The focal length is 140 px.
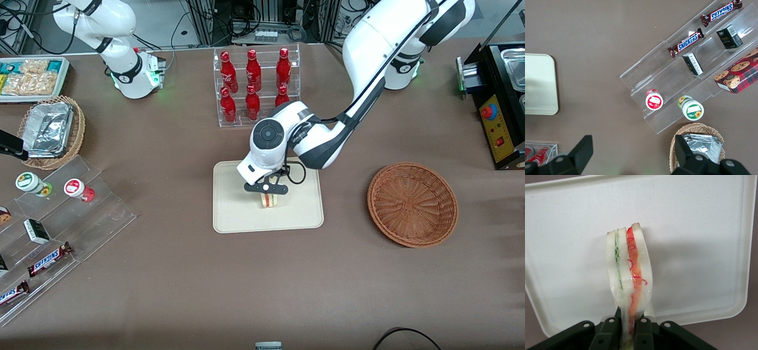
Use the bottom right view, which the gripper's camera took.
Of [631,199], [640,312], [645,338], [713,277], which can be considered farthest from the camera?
[713,277]

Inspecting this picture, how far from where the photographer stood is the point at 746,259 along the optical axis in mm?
244

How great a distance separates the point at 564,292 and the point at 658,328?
201 millimetres

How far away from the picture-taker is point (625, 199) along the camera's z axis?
0.211m

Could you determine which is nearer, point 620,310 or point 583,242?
point 620,310

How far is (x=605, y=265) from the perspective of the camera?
9.35 inches

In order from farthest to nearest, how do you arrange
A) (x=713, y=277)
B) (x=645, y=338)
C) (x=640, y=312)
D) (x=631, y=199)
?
(x=713, y=277) > (x=631, y=199) > (x=640, y=312) > (x=645, y=338)

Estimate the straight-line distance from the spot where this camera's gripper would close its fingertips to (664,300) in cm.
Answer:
11.1

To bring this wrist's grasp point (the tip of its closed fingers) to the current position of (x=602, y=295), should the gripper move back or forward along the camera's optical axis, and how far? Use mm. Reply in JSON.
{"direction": "forward", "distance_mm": 89}

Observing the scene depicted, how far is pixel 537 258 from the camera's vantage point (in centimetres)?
23.0

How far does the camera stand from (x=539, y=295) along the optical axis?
0.248 metres

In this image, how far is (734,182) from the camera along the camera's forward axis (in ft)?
0.688

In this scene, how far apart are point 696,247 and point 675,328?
0.163 meters

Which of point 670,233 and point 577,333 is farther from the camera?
point 670,233

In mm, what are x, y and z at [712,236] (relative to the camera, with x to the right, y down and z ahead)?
(115, -47, 231)

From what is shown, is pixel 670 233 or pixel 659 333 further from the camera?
pixel 670 233

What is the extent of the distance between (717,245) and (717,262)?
3.0 cm

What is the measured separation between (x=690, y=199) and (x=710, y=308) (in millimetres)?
198

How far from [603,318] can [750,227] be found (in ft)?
0.965

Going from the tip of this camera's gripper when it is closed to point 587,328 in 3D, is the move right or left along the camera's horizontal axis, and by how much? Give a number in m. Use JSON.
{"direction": "left", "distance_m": 0.030}

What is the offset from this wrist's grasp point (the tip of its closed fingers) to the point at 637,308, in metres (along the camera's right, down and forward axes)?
(0.008, -0.009, -0.026)

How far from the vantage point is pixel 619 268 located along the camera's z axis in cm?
16.0

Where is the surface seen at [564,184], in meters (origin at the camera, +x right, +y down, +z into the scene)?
(-0.113, -0.115, 0.203)

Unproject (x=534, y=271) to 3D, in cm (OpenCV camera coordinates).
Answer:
(-18.1, 1.2, 23.5)

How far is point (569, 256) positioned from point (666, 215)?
170 millimetres

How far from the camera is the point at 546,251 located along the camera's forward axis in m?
0.227

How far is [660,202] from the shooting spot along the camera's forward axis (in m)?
0.214
